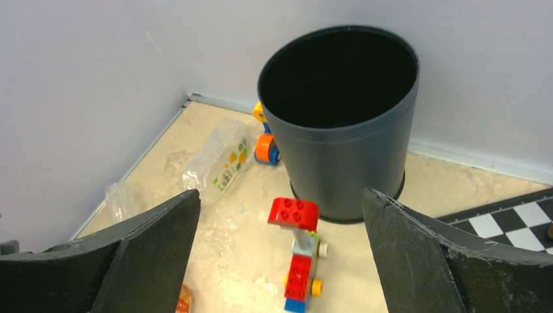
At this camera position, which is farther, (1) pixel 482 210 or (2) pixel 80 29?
(2) pixel 80 29

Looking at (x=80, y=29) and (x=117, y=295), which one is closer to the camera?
(x=117, y=295)

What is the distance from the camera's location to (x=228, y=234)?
1.890 ft

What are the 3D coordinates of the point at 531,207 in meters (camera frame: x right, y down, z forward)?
(0.405, 0.075, 0.452)

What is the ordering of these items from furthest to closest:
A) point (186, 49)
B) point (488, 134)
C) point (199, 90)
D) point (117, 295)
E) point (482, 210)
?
1. point (199, 90)
2. point (186, 49)
3. point (488, 134)
4. point (482, 210)
5. point (117, 295)

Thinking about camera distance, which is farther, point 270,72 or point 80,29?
point 80,29

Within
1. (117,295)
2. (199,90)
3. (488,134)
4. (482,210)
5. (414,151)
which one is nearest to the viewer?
(117,295)

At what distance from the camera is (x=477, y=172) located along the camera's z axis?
0.528 meters

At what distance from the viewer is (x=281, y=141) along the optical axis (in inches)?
16.01

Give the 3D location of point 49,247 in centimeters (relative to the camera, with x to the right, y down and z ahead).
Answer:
(-55.6, 20.8, 67.0)

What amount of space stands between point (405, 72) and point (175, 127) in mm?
630

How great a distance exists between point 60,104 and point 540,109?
35.40 inches

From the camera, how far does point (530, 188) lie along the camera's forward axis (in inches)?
19.19

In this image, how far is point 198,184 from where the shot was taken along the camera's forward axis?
1.895 ft

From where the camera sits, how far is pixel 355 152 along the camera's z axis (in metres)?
0.360

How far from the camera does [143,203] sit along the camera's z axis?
670mm

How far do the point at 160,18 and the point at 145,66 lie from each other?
0.146 metres

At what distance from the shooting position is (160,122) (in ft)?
2.768

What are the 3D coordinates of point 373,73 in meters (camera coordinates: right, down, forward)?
(0.154, -0.146, 0.472)

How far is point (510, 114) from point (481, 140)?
0.248 feet

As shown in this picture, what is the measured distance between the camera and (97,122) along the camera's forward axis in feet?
2.271

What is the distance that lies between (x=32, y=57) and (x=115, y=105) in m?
0.188

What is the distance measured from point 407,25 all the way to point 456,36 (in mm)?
70
